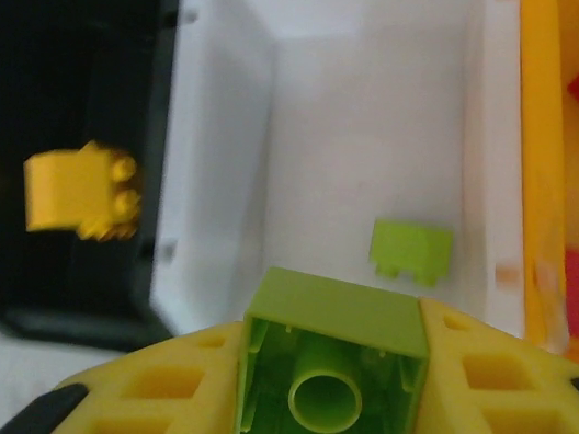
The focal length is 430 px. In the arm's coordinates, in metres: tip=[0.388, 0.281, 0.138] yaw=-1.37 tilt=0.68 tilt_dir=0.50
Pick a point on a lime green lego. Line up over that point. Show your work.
Lime green lego: at (338, 329)
Spot straight below the gripper: (323, 334)
Offset right in the picture ≈ 0.007 m
Offset up in the picture ≈ 0.005 m
Picture right, in the arm's axes = (cos(yaw), sin(yaw)) = (cos(-1.37), sin(-1.37)) = (0.199, -0.980)
Picture up, in the arm's axes = (-sin(yaw), cos(yaw)) = (0.980, 0.199)
Move = offset right × picture right + offset up × picture up = 0.007 × (0.199, -0.980) + 0.005 × (0.980, 0.199) = (0.006, -0.006) m
Goal = tip + move = (0.388, 0.281) + (0.006, -0.006) = (0.394, 0.275) m
Length of the move = √(0.006² + (-0.006)²) = 0.008 m
Lined up to begin with (within 0.02 m)? 0.008 < 0.02, so yes
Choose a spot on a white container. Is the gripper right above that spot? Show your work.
White container: at (343, 72)
Spot straight below the gripper: (323, 334)
Offset right in the picture ≈ -0.014 m, ignoring height (the point only appears right of the landing spot because of the viewpoint)
Offset up in the picture ≈ 0.110 m
Picture right, in the arm's axes = (cos(yaw), sin(yaw)) = (cos(-1.37), sin(-1.37)) = (0.199, -0.980)
Picture up, in the arm's axes = (-sin(yaw), cos(yaw)) = (0.980, 0.199)
Move = offset right × picture right + offset up × picture up = -0.014 × (0.199, -0.980) + 0.110 × (0.980, 0.199) = (0.105, 0.036) m
Goal = tip + move = (0.388, 0.281) + (0.105, 0.036) = (0.493, 0.317) m
Length of the move = √(0.105² + 0.036²) = 0.111 m
Lined up (within 0.02 m)? 0.111 ≥ 0.02, so no
